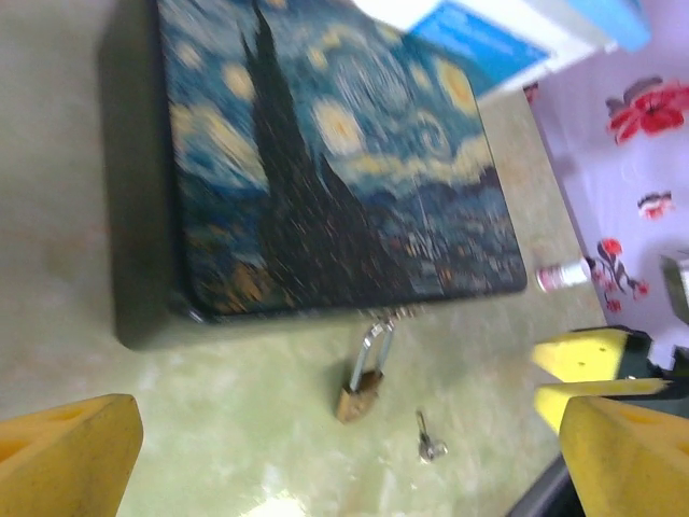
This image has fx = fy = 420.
The range from the camera to the point at (193, 170) is 148 millimeters.
The range from the camera to the point at (365, 265) is 192 millimeters.
The range from the camera to the point at (556, 361) is 311 millimeters.
The range from the camera to the point at (78, 469) is 74 millimeters.
The range from the camera to the point at (337, 257) is 182 millimeters.
The range from the camera to the point at (300, 77) is 199 millimeters.
The point at (149, 489) sits 185 millimeters from the camera.
As the crow flies, the point at (78, 469) to the point at (300, 77) is 177 millimeters.
